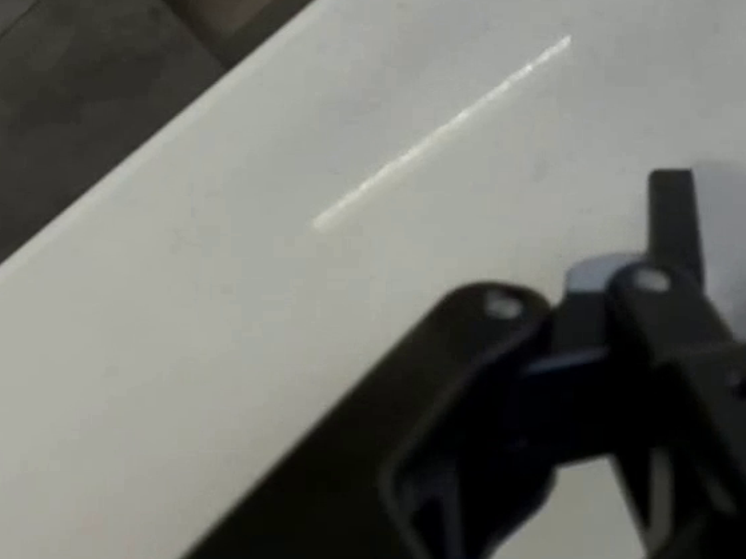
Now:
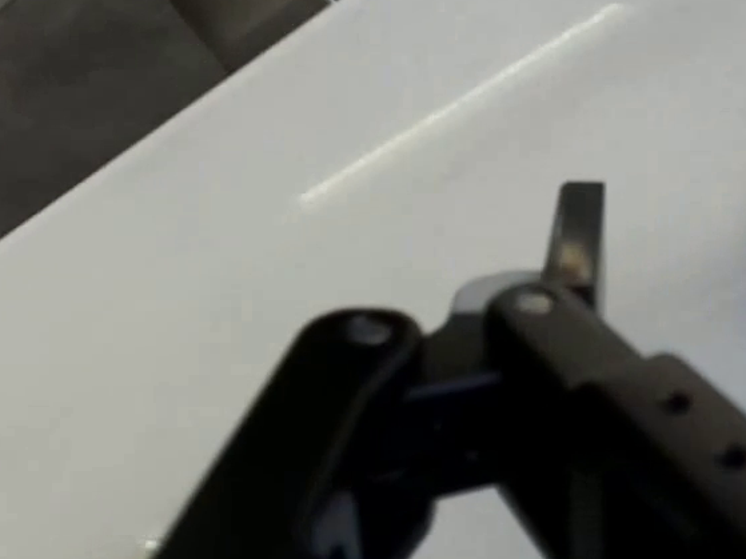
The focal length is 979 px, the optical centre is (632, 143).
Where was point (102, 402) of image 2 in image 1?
[102, 496]
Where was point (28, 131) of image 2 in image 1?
[25, 172]
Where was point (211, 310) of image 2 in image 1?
[231, 373]
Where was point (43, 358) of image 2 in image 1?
[23, 446]
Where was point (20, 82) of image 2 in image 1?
[13, 122]
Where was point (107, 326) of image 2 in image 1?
[100, 402]
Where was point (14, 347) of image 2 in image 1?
out of view
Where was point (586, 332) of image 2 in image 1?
on the gripper
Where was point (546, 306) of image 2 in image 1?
on the gripper
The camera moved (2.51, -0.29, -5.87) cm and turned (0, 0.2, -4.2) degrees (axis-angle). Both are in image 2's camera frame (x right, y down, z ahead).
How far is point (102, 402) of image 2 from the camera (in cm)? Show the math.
Match in image 1: (102, 496)
Lens distortion: small
With the camera's turn undone = (102, 496) rotated by (0, -0.2, 4.2) degrees = (73, 457)
Parallax in y = 457 − 402 = 55 px
Pixels from centre = 457 − 143 = 314 px
Depth = (focal length × move down − pixels from centre × move ahead) ÷ parallax = (979 × (-0.29) − 314 × (-5.87)) ÷ 55 = (-283.91 − (-1843.18)) ÷ 55 = 1559.27 ÷ 55 = 28.4 cm
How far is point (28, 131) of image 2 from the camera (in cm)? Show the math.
Match in image 1: (25, 172)
Lens distortion: small
With the camera's turn undone = (25, 172) rotated by (0, -0.2, 4.2) degrees = (20, 127)
Parallax in x = 20 − 28 = -8 px, too small to triangulate
Estimated depth ≈ 132.1 cm
